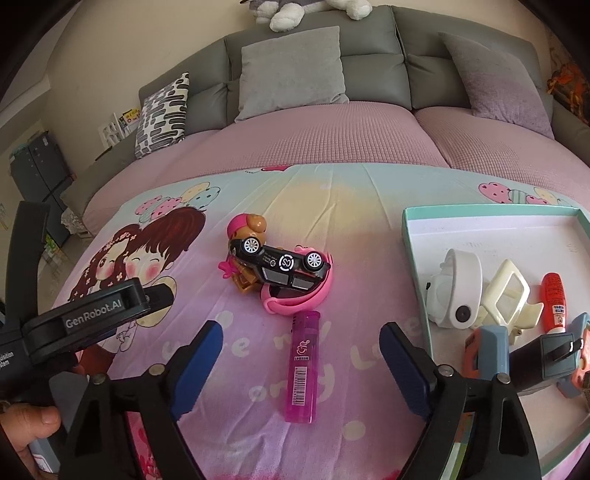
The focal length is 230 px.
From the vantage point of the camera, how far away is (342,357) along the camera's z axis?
0.141 metres

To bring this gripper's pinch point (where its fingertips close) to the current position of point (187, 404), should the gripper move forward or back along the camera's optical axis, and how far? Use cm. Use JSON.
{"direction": "back", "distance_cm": 6.7}

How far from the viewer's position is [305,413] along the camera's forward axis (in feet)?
0.379

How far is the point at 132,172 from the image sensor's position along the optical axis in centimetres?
74.5

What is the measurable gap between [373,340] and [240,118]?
81.9 cm

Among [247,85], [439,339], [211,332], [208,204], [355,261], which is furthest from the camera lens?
[247,85]

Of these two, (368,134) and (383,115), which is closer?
(368,134)

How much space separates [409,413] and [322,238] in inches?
6.48

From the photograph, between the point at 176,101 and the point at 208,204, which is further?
the point at 176,101

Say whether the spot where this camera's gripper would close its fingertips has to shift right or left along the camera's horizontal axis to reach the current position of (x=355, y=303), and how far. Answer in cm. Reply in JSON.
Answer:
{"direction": "right", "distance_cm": 4.1}

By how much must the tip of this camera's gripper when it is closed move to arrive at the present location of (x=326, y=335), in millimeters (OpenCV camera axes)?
(18, 16, 25)

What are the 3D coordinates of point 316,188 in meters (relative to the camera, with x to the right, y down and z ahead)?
(0.022, -0.090, 0.270)

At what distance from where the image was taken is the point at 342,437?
4.14 inches

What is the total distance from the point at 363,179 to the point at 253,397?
0.259 m

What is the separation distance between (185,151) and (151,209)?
0.485 m

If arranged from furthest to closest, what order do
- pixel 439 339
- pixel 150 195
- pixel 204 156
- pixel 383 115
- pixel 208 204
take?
pixel 204 156, pixel 383 115, pixel 150 195, pixel 208 204, pixel 439 339

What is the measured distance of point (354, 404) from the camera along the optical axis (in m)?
0.118

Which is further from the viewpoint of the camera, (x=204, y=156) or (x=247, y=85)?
(x=247, y=85)

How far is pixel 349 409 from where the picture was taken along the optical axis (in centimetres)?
11.7

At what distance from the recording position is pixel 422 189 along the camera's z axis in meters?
0.230

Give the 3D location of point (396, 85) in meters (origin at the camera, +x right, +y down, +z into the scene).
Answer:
(0.356, -0.642, 0.586)

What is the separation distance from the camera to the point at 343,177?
10.85 inches

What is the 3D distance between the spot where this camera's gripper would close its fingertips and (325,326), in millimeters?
36

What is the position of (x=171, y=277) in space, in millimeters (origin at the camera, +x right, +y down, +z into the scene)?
(-144, 19, 226)

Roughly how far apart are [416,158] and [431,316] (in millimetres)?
306

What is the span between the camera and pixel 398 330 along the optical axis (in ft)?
0.305

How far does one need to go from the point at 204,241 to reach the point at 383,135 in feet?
1.229
